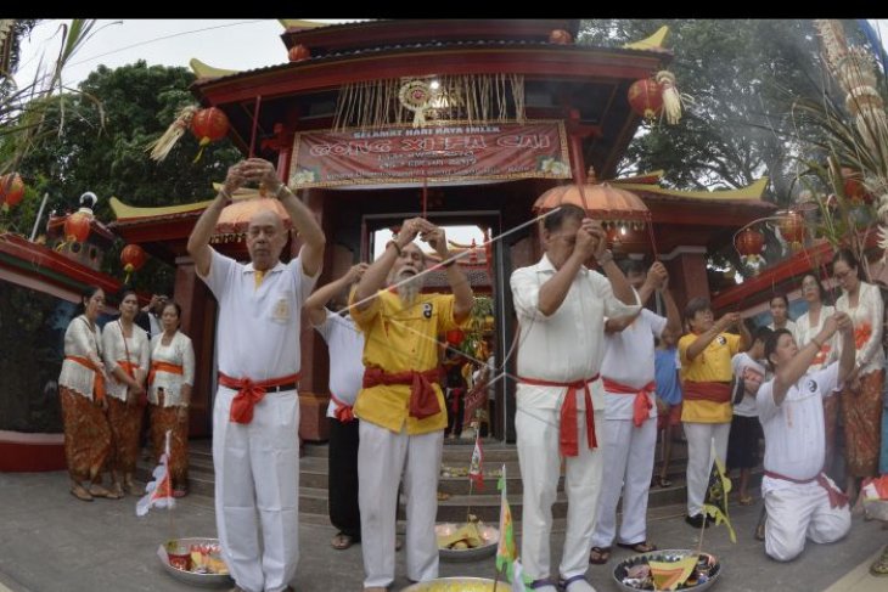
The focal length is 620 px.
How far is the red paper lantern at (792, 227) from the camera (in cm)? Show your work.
Edge pixels: (788, 211), (796, 247)
Actual size ≈ 24.5 cm
Size in pixels = √((796 − 788)² + (247 − 211)²) = 37 px
Depth = focal length × actual size / size in pixels = 620 × 24.5 / 37 = 410.5 cm
